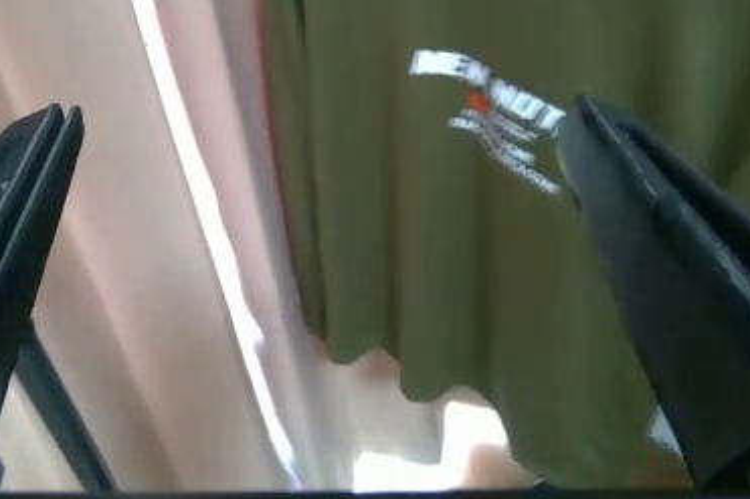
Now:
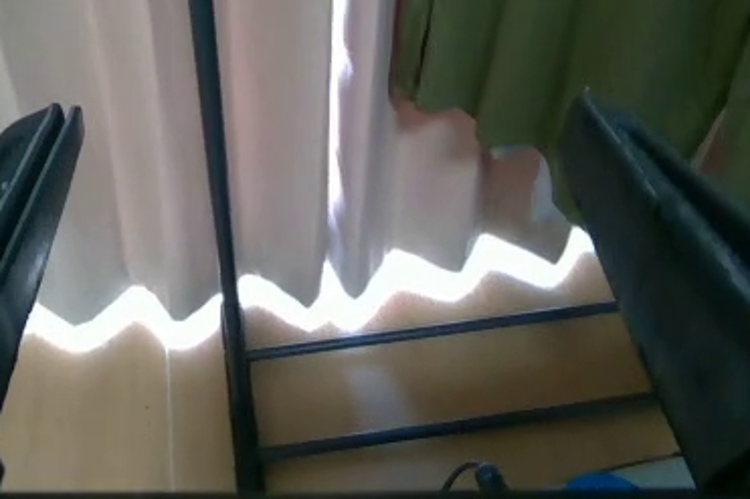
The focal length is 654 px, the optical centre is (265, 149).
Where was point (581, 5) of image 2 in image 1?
[487, 250]
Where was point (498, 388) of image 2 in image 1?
out of view
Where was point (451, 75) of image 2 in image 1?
[362, 320]
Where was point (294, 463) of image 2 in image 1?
out of view
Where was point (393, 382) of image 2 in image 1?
out of view
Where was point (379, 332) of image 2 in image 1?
out of view
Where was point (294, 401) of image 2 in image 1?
out of view
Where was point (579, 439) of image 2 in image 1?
out of view
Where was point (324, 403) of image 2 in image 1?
out of view
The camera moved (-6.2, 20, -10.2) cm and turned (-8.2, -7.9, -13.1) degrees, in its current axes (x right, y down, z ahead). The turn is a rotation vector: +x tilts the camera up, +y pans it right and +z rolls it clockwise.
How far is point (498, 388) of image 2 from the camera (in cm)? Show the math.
Match in image 1: out of view, so can't triangulate
Depth by eye: about 99.1 cm
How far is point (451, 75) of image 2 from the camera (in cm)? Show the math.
Match in image 1: (362, 320)
Lens distortion: small
Corrected for the turn = (362, 320) rotated by (8.2, 7.9, 13.1) degrees = (421, 254)
Parallax in y = 254 - 75 = 179 px
Pixels from centre = 254 - 149 = 105 px
Depth = (focal length * move down - pixels from centre * move ahead) / parallax = (654 * 20 - 105 * (-10.2)) / 179 = (13080 - (-1071)) / 179 = 14151 / 179 = 79.1 cm
